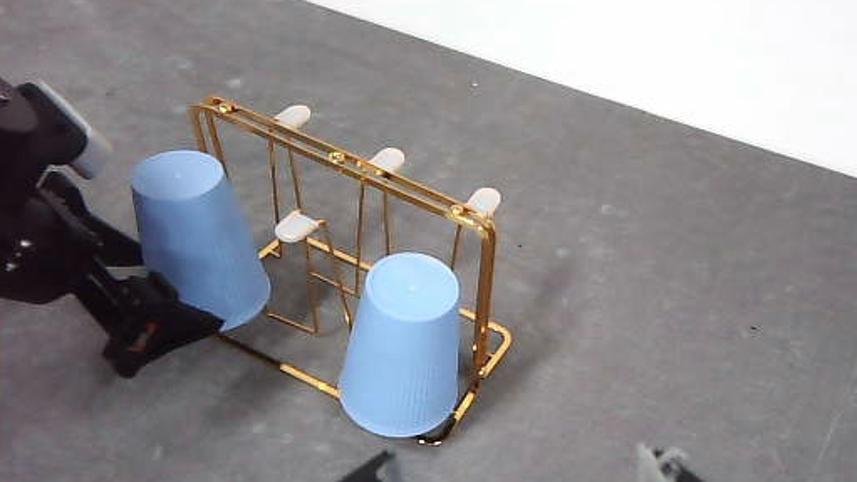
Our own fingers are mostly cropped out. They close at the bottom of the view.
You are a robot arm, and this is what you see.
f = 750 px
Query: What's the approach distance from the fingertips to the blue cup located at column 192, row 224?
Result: Along the tool axis, the blue cup located at column 192, row 224 sits beyond the tool tip by 0.345 meters.
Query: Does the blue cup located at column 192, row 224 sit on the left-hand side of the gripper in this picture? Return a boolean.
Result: true
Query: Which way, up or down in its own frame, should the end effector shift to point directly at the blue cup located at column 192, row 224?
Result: In gripper coordinates, pointing straight at the blue cup located at column 192, row 224 requires the gripper to move down.
